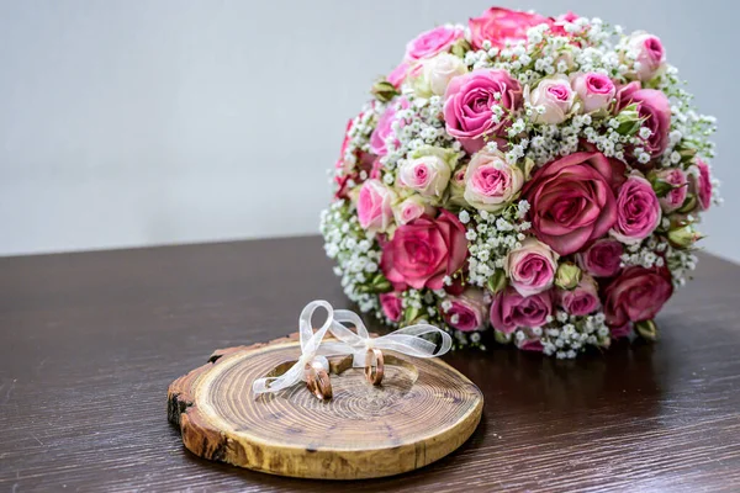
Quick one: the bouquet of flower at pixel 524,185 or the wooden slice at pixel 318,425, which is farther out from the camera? I think the bouquet of flower.
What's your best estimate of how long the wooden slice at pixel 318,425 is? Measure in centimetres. Estimated 15.0 centimetres.
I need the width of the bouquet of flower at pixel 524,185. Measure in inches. 8.9 inches or so.
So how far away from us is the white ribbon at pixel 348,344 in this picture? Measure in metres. I'd say 0.677 metres.
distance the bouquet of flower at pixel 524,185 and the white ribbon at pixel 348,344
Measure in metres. I'd say 0.135 metres.
